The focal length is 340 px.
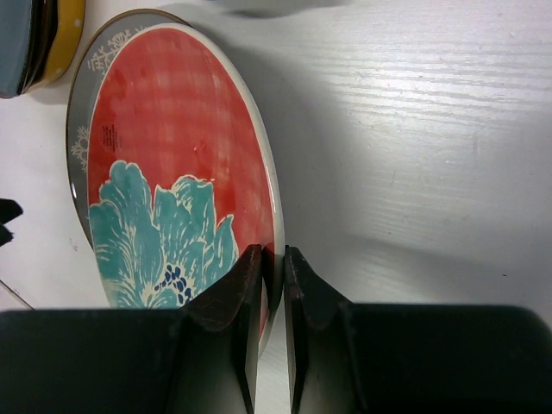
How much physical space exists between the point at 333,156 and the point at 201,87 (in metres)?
0.078

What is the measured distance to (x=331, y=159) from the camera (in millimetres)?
178

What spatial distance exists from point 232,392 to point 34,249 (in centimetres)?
47.3

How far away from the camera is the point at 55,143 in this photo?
0.349m

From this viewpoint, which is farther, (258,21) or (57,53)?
(57,53)

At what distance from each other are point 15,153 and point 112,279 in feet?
0.885

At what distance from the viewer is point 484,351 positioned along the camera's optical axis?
0.031m

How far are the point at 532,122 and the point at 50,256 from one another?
0.471m

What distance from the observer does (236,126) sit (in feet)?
0.520

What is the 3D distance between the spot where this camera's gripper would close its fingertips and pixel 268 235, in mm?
11

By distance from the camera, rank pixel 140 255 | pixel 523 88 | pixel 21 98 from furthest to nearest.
1. pixel 21 98
2. pixel 140 255
3. pixel 523 88

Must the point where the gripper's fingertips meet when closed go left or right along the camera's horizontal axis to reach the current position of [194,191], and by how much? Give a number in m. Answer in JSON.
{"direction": "left", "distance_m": 0.046}

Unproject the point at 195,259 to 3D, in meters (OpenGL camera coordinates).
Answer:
(-0.046, -0.032, -0.203)

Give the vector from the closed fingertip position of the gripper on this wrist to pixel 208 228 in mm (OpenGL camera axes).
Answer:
(-36, 8, -42)

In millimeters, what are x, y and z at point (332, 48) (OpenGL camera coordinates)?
(30, 78, -168)

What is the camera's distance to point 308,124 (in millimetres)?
182

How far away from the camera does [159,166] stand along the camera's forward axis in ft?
0.723

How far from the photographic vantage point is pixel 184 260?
0.212 meters

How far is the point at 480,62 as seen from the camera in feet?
0.441

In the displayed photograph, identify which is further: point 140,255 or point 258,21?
point 140,255

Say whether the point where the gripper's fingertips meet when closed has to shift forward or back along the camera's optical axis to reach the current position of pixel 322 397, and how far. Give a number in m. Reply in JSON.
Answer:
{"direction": "back", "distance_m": 0.095}

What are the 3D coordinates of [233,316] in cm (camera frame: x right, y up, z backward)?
(-0.9, -2.4, -7.3)

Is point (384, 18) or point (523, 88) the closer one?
point (523, 88)

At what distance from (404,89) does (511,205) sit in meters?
0.066

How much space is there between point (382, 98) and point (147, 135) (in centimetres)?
14.9

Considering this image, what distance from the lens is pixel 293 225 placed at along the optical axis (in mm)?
198

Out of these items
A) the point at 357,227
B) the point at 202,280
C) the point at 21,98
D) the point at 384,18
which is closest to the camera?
the point at 384,18
